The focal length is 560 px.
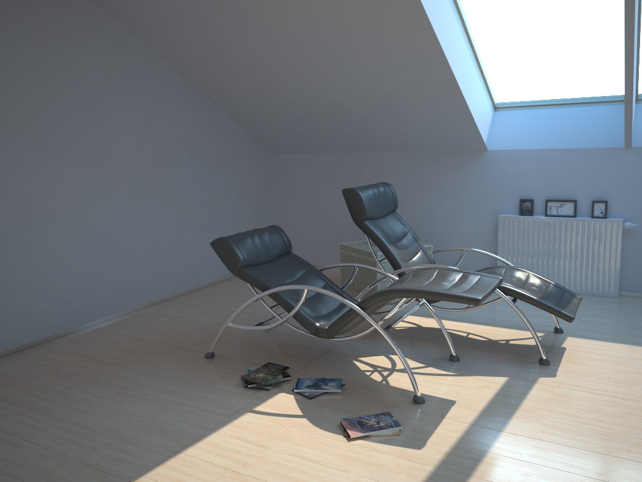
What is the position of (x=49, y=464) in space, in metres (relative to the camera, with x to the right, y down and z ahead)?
(-1.42, 1.17, 2.91)

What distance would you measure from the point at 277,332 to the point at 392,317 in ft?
3.66

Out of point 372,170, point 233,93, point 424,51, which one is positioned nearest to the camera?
point 424,51

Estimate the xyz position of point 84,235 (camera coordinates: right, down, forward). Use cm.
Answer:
(-216, -5, 509)

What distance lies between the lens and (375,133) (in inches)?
249

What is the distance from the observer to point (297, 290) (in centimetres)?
421

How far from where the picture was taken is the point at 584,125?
5748 millimetres

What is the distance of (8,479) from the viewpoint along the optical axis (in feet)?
9.17

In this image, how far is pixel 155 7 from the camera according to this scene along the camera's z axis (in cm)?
490

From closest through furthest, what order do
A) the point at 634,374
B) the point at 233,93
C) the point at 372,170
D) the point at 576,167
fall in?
1. the point at 634,374
2. the point at 576,167
3. the point at 233,93
4. the point at 372,170

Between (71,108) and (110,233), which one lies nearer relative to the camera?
(71,108)

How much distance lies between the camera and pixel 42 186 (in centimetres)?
470

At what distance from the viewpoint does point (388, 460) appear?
2.86 metres

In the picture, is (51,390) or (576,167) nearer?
(51,390)

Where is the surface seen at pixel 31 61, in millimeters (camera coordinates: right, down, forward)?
(-2370, -1471, 4554)

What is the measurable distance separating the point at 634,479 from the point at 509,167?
3962 mm

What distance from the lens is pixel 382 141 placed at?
21.3ft

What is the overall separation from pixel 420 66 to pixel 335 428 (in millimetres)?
3222

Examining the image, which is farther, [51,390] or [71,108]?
[71,108]

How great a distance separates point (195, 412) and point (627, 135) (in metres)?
4.60

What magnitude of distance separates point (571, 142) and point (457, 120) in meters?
1.22

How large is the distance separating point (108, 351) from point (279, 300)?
1612 millimetres

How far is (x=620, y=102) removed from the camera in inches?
223
